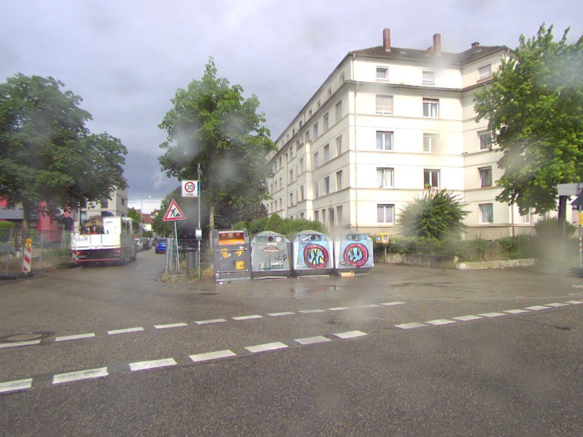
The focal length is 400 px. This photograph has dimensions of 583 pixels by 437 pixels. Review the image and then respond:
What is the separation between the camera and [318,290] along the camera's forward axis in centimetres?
1445

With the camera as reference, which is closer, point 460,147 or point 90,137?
point 90,137

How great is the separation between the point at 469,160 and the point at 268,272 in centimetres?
2772

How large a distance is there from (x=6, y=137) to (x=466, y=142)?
33830 mm

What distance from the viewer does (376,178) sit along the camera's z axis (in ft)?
114

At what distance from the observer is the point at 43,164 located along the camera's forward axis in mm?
21434

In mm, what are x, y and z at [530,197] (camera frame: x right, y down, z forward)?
(11487, -971, 19789)

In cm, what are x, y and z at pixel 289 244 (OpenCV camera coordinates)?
(-9, 92, 1458)

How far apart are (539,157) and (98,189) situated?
85.1ft

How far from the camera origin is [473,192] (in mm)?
35263

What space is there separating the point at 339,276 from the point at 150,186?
7.69 meters

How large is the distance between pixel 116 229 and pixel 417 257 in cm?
1762

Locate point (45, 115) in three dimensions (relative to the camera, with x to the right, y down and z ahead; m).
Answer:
(-14.10, -5.66, 22.67)

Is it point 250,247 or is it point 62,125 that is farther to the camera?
point 62,125

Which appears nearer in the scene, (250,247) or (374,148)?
(250,247)

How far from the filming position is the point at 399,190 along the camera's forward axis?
3477 centimetres

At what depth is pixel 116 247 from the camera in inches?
901

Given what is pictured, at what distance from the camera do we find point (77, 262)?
24.6m

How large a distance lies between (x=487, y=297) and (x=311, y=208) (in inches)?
1389

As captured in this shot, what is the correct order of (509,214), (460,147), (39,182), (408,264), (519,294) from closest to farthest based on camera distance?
(519,294) → (408,264) → (39,182) → (509,214) → (460,147)

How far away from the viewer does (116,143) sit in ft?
77.2

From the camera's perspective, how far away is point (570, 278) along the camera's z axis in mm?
12538

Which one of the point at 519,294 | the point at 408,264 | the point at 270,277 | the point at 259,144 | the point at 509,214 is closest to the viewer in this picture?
the point at 519,294
